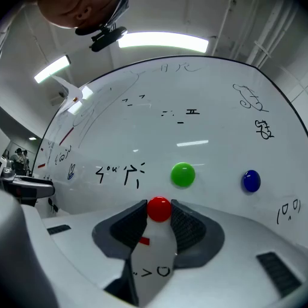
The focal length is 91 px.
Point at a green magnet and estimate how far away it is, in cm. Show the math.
Location: (183, 174)
Opposite edges: (170, 175), (195, 175)
Apparent span = 195 - 170 = 25 px
True span: about 3.0 cm
Depth = focal length * true span / apparent span = 91 * 3.0 / 25 = 10.9 cm
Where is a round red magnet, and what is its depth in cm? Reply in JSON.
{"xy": [160, 209], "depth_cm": 10.4}
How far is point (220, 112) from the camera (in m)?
0.136
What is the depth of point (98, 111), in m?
0.207
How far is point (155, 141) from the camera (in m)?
0.137
